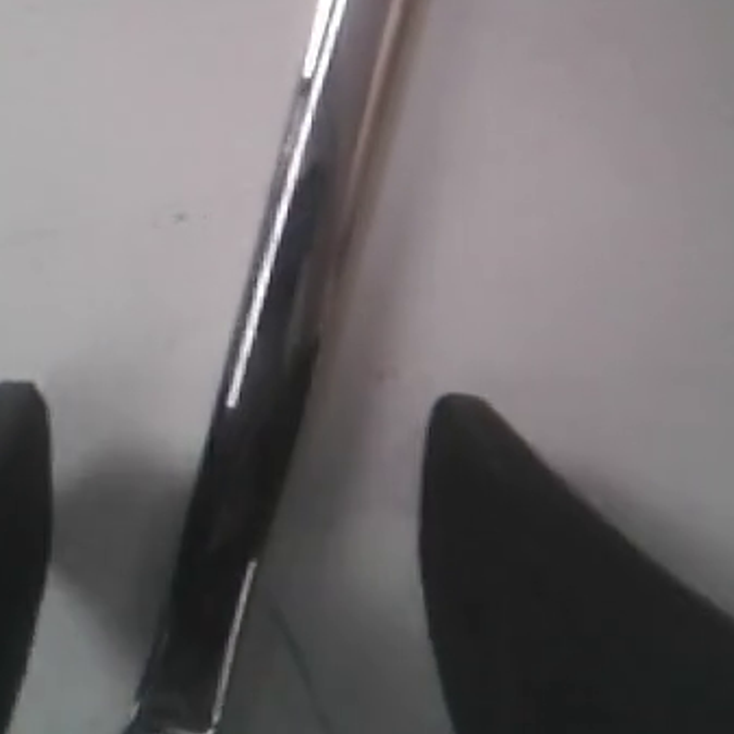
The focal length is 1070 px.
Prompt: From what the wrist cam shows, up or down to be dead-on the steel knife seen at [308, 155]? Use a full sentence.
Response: In the wrist camera frame, the gripper points at the steel knife seen at [308, 155] by going up.

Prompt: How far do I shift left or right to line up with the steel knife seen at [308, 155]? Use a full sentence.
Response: With respect to the gripper tips, the lateral displacement of the steel knife seen at [308, 155] is 8mm to the right.

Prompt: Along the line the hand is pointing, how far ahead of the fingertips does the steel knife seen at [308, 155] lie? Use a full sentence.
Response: Moving straight along its axis, the tool tip reaches the level of the steel knife seen at [308, 155] after 29mm.

